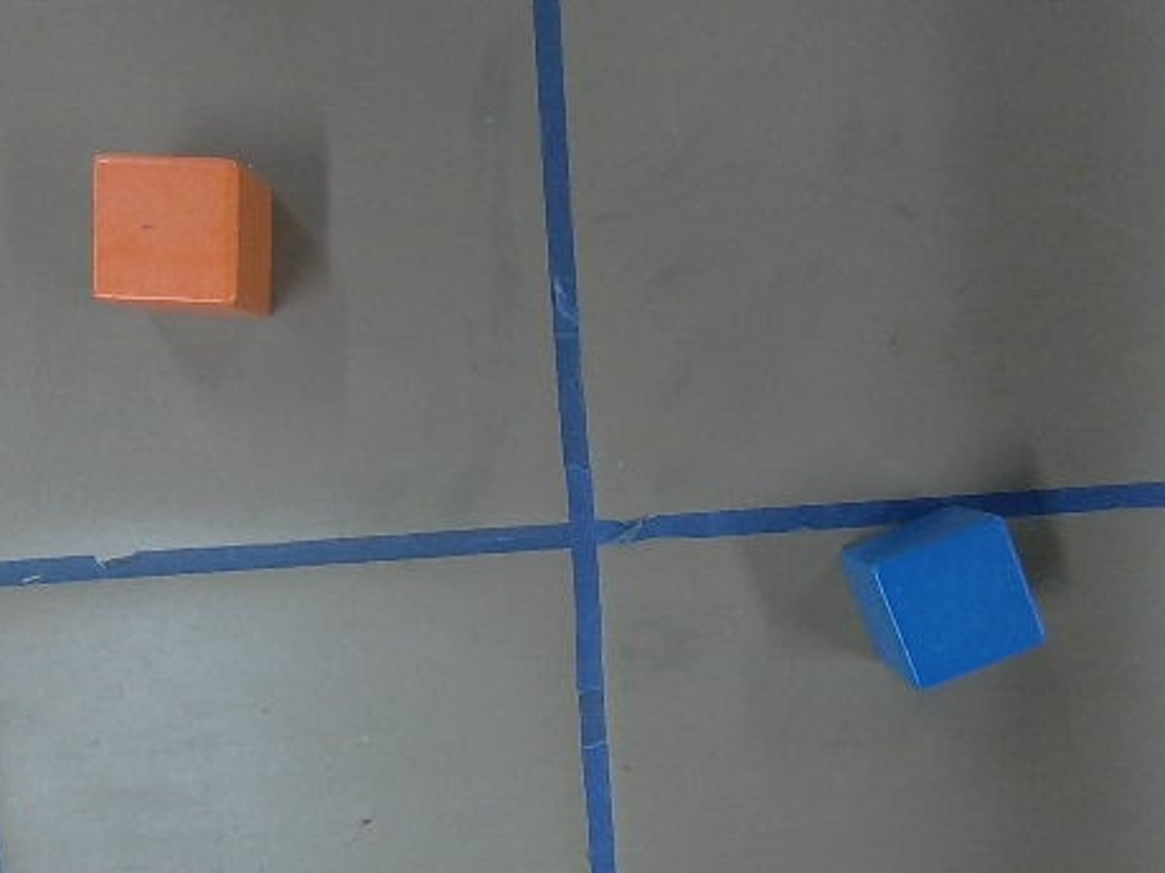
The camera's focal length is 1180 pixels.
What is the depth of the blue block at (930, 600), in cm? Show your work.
True size ≈ 5.7 cm
Opposite edges: (869, 623), (1021, 567)
Size in pixels = √((1021 - 869)² + (623 - 567)²) = 162 px
Depth = focal length · true size / size in pixels = 1180 · 5.7 / 162 = 41.5 cm
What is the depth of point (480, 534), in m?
0.460
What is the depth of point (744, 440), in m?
0.456
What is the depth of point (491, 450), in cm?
45.6
